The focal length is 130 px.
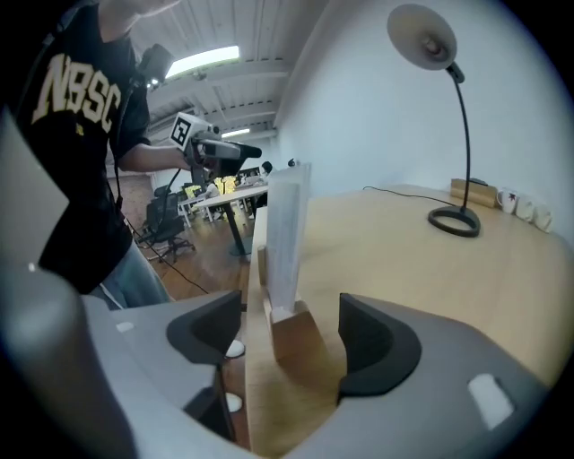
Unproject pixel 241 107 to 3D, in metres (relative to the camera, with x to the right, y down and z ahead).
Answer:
(-1.376, -3.449, 2.976)

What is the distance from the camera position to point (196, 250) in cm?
198.6

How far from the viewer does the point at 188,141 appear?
20.5 centimetres

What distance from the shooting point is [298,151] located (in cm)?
277.6

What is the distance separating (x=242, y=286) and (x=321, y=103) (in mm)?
2321

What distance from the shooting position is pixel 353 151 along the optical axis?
3.886 ft

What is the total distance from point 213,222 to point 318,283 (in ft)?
12.76

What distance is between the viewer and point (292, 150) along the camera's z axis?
314.5 centimetres

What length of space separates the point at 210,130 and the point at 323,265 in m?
0.36

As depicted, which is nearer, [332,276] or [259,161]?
[332,276]

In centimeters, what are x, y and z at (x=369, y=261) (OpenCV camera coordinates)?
(12.0, 5.0, 18.5)

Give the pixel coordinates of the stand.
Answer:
(296,335)

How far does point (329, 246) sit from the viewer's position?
24.6 cm

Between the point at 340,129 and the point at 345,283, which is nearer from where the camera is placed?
the point at 345,283

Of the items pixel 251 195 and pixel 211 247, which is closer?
pixel 251 195

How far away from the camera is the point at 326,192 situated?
2.05 metres

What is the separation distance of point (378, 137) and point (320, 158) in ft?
3.80

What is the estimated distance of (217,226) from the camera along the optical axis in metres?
3.03
